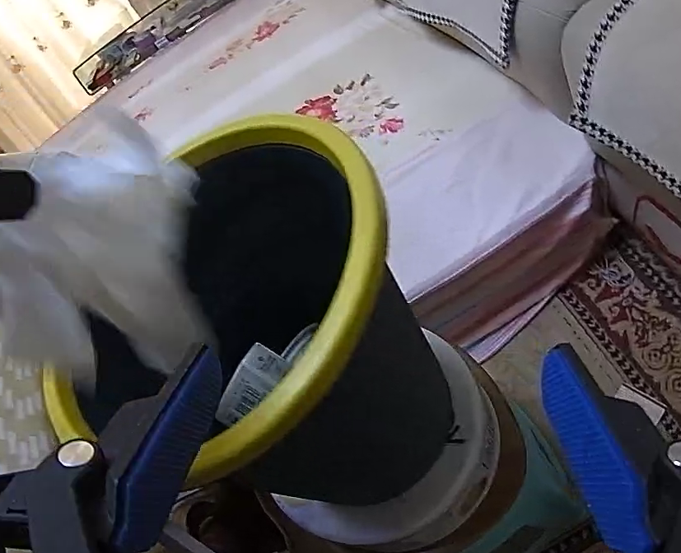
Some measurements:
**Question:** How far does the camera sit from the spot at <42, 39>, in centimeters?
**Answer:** 222.3 cm

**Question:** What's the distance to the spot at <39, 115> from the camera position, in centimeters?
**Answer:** 246.8 cm

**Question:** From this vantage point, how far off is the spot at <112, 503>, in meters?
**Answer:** 0.071 m

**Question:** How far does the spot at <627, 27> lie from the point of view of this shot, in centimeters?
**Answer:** 49.5 cm

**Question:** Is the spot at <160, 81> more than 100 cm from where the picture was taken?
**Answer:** yes

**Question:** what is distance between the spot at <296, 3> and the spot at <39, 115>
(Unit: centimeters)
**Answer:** 178.2 cm

